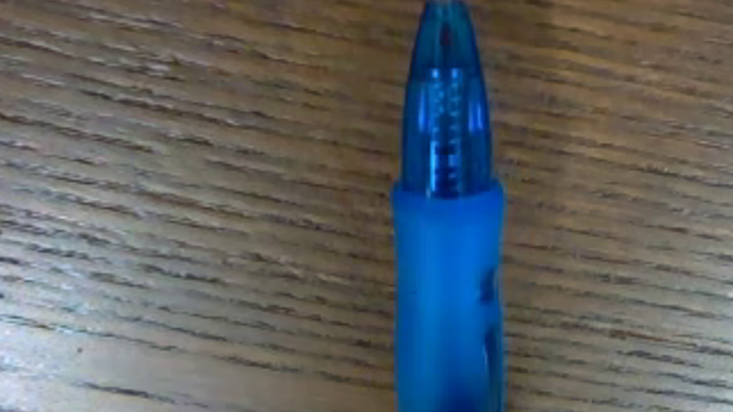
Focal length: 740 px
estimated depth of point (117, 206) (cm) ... 8.8
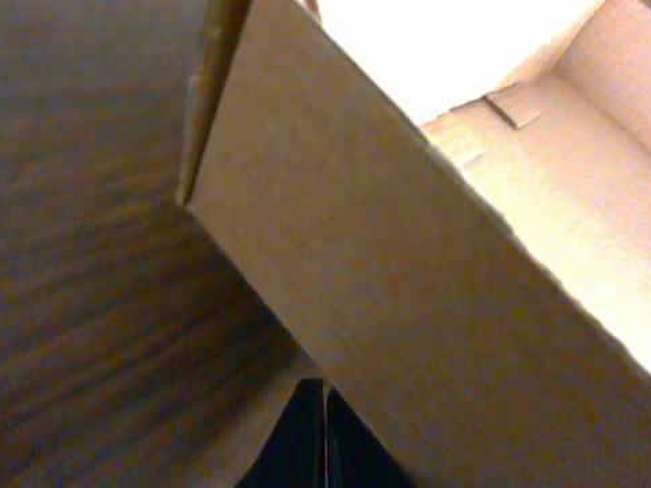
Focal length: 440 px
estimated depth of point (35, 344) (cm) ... 7.3
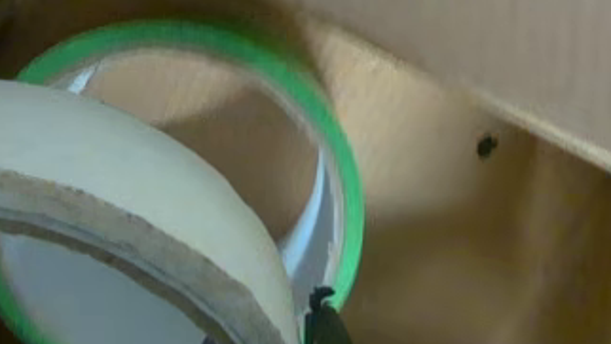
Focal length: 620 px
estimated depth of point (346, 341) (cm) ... 8.3
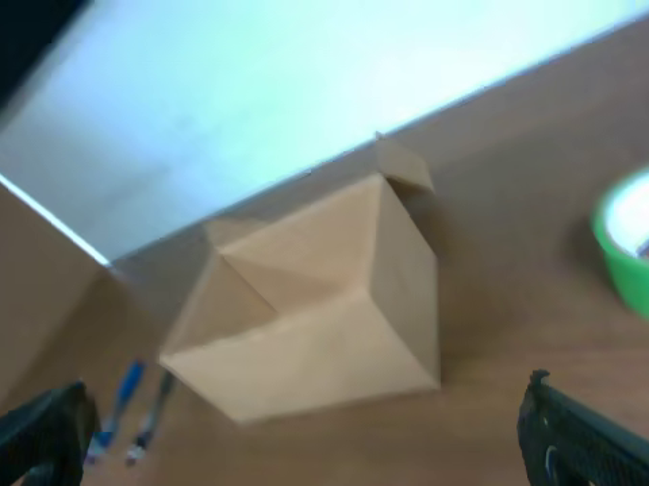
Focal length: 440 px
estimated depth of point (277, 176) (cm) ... 77.2
